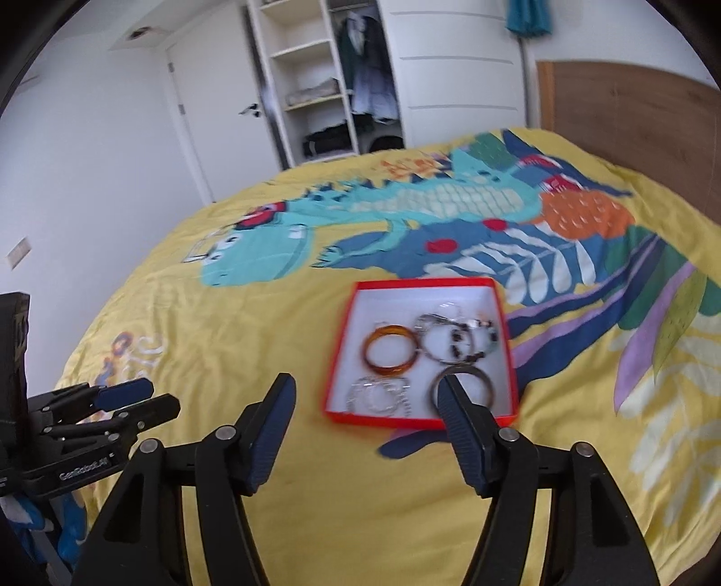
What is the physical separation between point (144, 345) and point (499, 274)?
0.704m

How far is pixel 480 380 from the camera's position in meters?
0.294

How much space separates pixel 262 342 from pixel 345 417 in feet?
0.666

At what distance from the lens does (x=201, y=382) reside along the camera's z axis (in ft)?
1.217

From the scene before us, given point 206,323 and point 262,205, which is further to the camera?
point 262,205

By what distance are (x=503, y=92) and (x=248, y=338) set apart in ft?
5.465

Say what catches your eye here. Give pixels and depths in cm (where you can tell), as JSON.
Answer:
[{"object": "bedspread", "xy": [225, 343], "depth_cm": 42.1}, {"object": "white door", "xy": [212, 113], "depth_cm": 151.9}, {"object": "wooden headboard", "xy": [631, 113]}, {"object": "open wardrobe", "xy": [325, 81], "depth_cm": 131.4}, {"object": "dark brown bangle", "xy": [489, 383]}, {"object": "amber bangle", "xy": [391, 332]}]

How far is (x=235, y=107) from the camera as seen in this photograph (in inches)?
57.68

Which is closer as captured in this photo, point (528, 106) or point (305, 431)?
point (305, 431)

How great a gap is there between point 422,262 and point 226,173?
2172 mm

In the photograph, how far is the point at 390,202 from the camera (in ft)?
2.234

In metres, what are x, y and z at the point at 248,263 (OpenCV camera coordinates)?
(-0.274, -0.103, 0.597)

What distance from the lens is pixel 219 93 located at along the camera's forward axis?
1.389 metres

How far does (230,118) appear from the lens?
154.0 cm

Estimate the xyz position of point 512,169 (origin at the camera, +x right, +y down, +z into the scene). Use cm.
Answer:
(43.4, -41.3, 67.5)

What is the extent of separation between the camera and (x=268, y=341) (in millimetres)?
406

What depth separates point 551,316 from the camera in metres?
0.320

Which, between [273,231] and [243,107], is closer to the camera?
[273,231]
